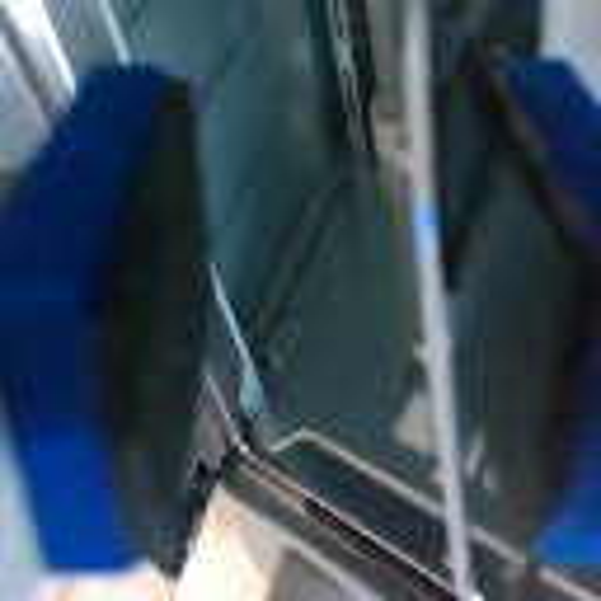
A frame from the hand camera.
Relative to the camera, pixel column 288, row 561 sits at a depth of 7 inches.
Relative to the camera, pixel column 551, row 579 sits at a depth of 5 inches.
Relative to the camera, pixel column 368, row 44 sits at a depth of 7 inches.
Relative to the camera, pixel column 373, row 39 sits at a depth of 7 inches.
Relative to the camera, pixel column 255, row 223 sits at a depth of 6 inches.
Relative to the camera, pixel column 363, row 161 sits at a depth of 8 inches.
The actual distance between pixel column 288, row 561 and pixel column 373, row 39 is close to 5 inches.
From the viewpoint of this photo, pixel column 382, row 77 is 7 inches away.
